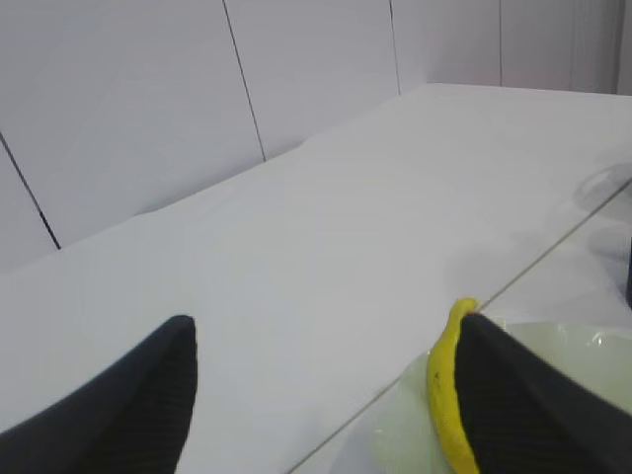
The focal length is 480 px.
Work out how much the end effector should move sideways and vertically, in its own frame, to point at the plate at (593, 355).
right by 206mm, down by 154mm

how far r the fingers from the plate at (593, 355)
332mm

